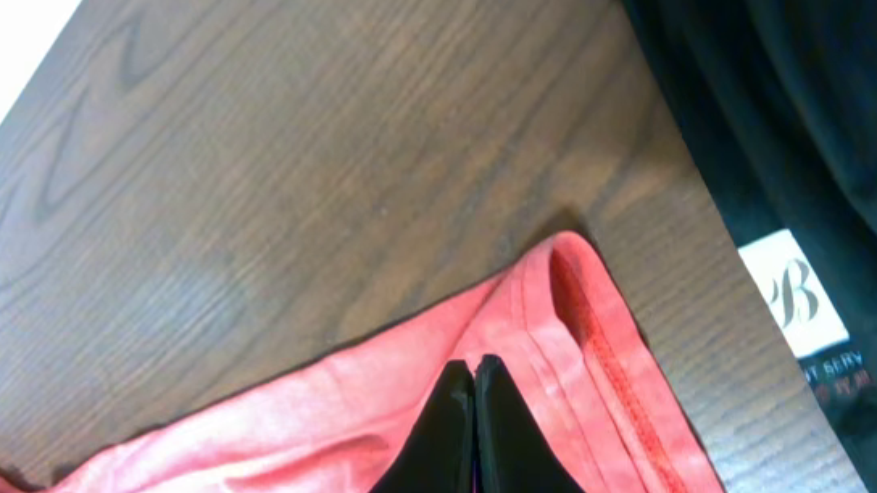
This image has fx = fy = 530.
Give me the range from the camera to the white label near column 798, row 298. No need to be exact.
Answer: Relative to the camera, the white label near column 798, row 298 sits at a depth of 16 centimeters.
